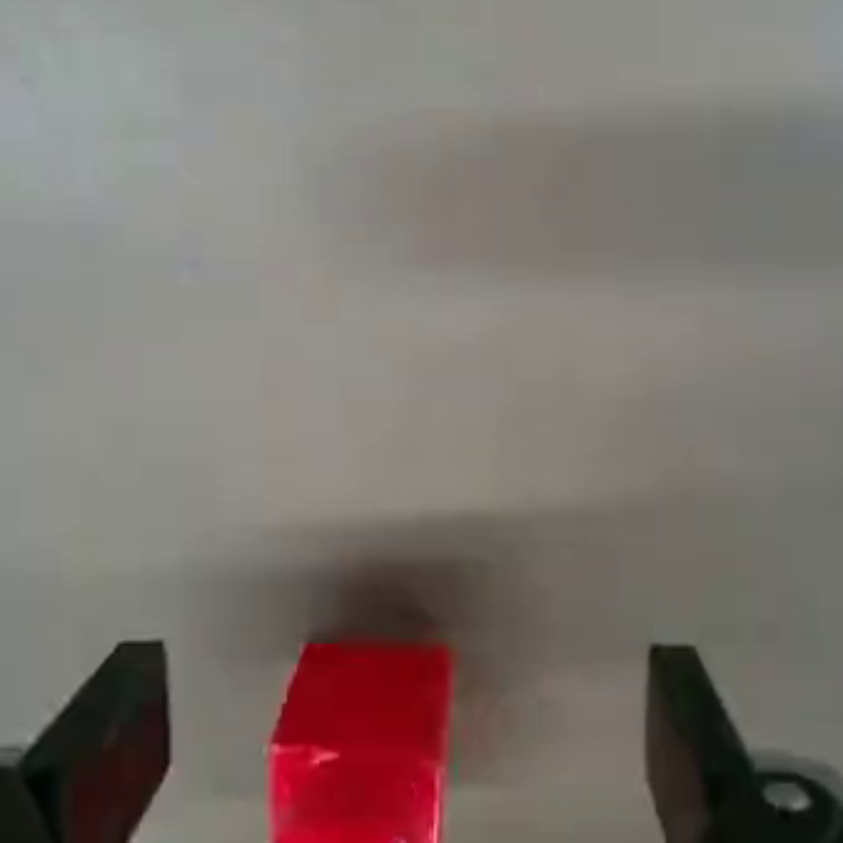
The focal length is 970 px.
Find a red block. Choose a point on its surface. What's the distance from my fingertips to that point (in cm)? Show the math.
Where the fingertips would meet: pixel (412, 672), depth: about 15.6 cm
Red block: pixel (365, 779), depth: about 15.9 cm
Ahead = object depth - fingertip depth = 15.9 - 15.6 = 0.3 cm
Right of the fingertips: about -0.8 cm
Down from the fingertips: about 1.9 cm
Total distance = sqrt(ahead^2 + right^2 + down^2) = sqrt(0.3^2 + (-0.8)^2 + 1.9^2) = 2.1 cm
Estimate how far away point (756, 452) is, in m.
0.184
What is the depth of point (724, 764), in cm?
10.8
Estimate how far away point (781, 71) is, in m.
0.167
